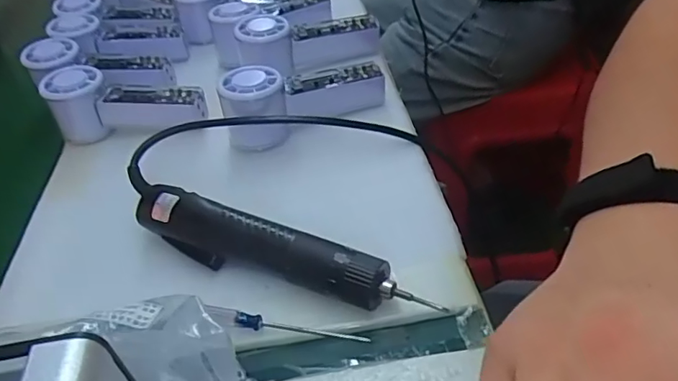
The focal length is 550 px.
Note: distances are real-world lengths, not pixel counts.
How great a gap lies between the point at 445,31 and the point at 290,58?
341 millimetres

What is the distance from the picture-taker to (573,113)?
35.28 inches

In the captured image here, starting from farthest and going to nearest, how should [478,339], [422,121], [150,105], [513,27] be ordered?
[422,121]
[513,27]
[150,105]
[478,339]

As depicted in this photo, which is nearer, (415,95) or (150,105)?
(150,105)

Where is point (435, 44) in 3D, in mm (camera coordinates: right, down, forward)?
(145, -221, 833)

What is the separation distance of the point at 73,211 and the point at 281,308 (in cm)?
23.3

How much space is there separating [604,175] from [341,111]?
0.32m

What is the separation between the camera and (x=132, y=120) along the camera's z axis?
54.6 centimetres

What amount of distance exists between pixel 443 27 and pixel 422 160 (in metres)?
0.43

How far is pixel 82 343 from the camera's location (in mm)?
195

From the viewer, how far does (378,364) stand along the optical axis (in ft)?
1.08

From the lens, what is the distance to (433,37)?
0.83 meters

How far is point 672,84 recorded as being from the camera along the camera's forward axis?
28.3 cm

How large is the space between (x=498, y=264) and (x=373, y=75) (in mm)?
668

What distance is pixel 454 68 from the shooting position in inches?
33.06

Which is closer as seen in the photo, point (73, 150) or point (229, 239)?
point (229, 239)

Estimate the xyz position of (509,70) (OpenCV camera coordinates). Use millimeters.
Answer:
(263, -186, 854)

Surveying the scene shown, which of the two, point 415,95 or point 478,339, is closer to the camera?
point 478,339

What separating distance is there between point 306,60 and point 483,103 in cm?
40.4

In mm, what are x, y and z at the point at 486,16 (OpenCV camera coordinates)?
(216, -256, 811)

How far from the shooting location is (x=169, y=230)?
405 mm

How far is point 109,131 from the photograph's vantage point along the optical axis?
0.56 meters

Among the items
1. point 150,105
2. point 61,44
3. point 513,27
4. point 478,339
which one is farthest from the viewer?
point 513,27
